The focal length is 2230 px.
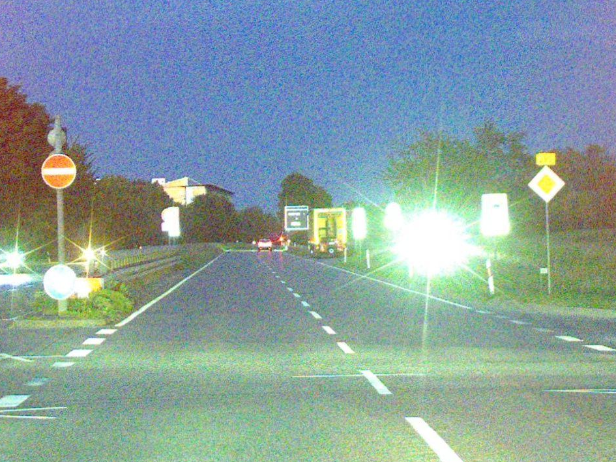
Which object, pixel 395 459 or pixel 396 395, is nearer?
pixel 395 459

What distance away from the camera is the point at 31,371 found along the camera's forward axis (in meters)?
25.4

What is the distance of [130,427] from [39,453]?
7.57 ft

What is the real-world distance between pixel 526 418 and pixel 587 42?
1244 inches

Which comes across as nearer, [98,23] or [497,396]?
[497,396]

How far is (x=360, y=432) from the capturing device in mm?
17433

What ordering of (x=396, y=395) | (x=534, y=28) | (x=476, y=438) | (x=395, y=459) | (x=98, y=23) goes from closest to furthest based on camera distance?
(x=395, y=459) → (x=476, y=438) → (x=396, y=395) → (x=98, y=23) → (x=534, y=28)

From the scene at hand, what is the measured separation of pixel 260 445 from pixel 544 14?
34.4 metres

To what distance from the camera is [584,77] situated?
1963 inches

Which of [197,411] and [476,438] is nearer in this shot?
[476,438]

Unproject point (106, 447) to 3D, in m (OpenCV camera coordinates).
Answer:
(-1.46, 1.56, 16.12)

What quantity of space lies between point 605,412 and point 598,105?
31.1 m

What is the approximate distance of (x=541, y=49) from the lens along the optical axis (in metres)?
49.8

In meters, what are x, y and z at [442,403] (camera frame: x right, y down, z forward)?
(1.22, 1.55, 20.29)

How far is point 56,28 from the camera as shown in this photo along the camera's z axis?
3900 cm

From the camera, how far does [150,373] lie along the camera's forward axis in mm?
25162

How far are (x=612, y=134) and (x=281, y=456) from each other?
3531cm

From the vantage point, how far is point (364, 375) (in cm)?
2480

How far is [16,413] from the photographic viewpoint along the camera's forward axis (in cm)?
1930

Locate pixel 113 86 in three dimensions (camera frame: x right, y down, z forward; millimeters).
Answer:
(-3415, -2516, 39145)

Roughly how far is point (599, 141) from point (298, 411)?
3127 centimetres

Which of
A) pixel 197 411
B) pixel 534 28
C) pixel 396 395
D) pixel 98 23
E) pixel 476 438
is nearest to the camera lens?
pixel 476 438

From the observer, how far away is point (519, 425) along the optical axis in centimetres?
1814
